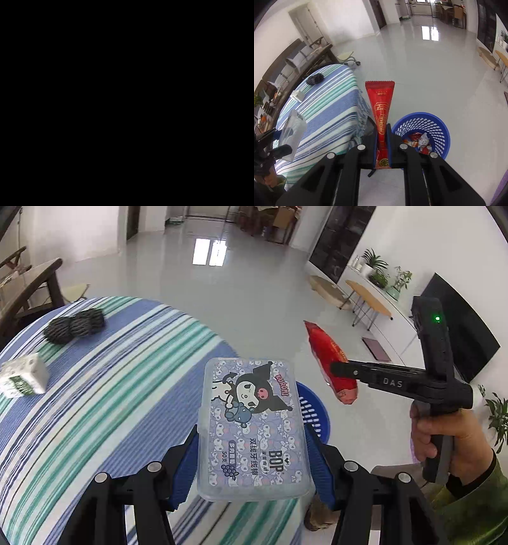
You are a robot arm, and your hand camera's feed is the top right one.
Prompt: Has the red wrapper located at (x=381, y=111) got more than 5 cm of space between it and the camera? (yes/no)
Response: Yes

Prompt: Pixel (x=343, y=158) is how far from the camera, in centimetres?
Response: Approximately 6.7 cm

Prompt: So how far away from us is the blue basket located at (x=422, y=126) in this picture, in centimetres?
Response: Approximately 46.3 cm

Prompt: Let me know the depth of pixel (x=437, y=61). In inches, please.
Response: Approximately 37.0 in

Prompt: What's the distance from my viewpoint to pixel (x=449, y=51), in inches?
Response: Approximately 39.9 in

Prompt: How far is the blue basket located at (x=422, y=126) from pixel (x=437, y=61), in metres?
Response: Approximately 0.921 m

